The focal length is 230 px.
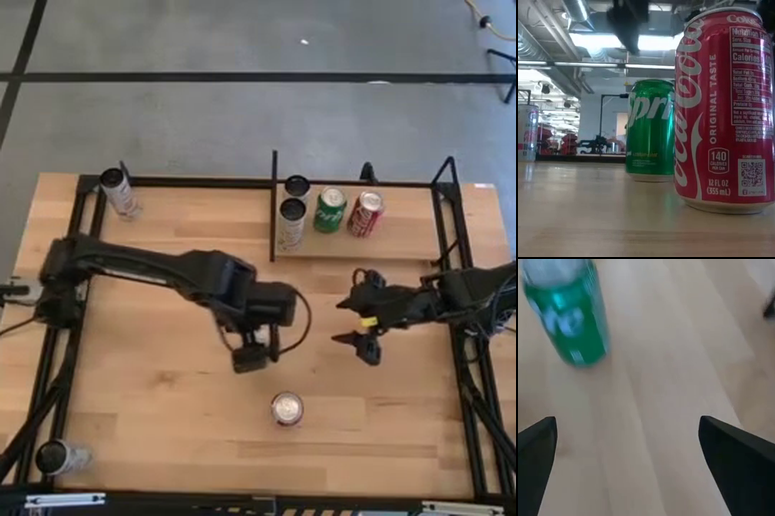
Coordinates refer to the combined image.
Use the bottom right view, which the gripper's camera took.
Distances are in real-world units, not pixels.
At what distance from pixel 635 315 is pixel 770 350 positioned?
0.520 ft

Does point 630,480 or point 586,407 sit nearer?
point 630,480

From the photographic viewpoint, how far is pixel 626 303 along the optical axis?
0.309m

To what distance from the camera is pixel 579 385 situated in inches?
10.12

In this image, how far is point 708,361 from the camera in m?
0.272

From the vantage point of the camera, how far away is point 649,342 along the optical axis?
283 mm

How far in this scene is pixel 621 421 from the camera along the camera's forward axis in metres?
0.240

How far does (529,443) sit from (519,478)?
0.012 m

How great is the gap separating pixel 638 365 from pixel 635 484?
12.6 cm

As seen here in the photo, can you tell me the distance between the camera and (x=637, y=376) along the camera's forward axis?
0.862 feet

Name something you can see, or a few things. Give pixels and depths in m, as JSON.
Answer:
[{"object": "table", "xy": [626, 423], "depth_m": 0.240}]

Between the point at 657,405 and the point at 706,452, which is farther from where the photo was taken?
the point at 657,405

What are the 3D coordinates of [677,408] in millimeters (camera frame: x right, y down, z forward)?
(30, 22, 248)

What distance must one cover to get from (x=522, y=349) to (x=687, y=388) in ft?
0.683

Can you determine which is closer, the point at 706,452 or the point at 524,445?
the point at 524,445

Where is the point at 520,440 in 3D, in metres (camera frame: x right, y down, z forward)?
(-0.043, 0.018, 0.074)

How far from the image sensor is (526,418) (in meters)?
0.239

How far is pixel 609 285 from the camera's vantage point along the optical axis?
0.324m
